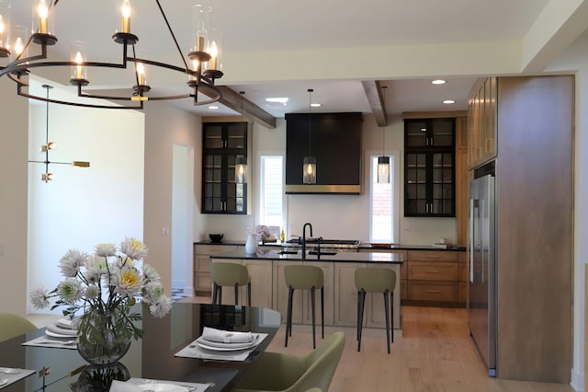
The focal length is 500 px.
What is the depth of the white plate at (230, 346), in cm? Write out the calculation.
Opposite edges: (195, 345), (258, 342)
Physical size ≈ 28.5 cm
Size in pixels = √((258 - 195)² + (345 - 342)²) = 63 px
Distance = focal length · physical size / size in pixels = 500 · 28.5 / 63 = 226.2 cm
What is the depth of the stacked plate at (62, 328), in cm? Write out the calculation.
Opposite edges: (45, 329), (77, 331)
Physical size ≈ 15.4 cm
Size in pixels = √((77 - 45)² + (331 - 329)²) = 32 px
Distance = focal length · physical size / size in pixels = 500 · 15.4 / 32 = 240.6 cm
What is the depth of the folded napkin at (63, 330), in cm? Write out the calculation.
Opposite edges: (46, 326), (76, 334)
Physical size ≈ 15.1 cm
Size in pixels = √((76 - 46)² + (334 - 326)²) = 31 px
Distance = focal length · physical size / size in pixels = 500 · 15.1 / 31 = 243.5 cm
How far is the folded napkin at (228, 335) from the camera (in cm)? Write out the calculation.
Opposite edges: (202, 333), (254, 340)
Physical size ≈ 25.0 cm
Size in pixels = √((254 - 202)² + (340 - 333)²) = 52 px
Distance = focal length · physical size / size in pixels = 500 · 25.0 / 52 = 240.4 cm
